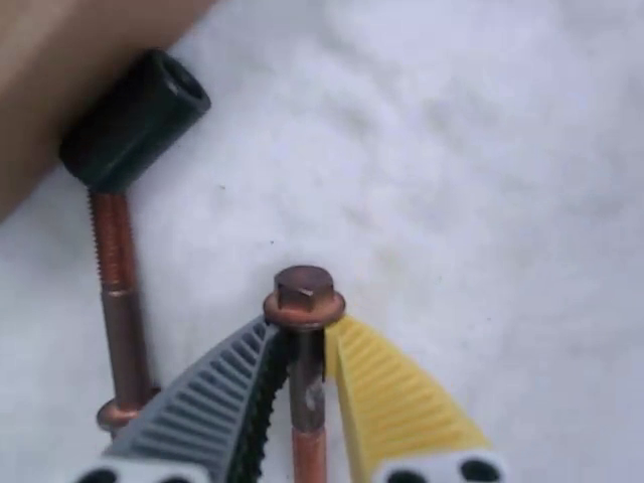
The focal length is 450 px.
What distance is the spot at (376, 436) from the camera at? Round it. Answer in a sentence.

The estimated depth of the spot at (376, 436) from the camera is 9 cm.

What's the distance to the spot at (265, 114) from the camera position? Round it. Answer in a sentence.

In camera coordinates, the spot at (265, 114) has a depth of 12 cm.

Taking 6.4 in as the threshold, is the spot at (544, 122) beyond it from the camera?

No

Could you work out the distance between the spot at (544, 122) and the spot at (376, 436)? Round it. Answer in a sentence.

In the real scene, the spot at (544, 122) and the spot at (376, 436) are separated by 9 cm, point to point.

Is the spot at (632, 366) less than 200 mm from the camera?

Yes

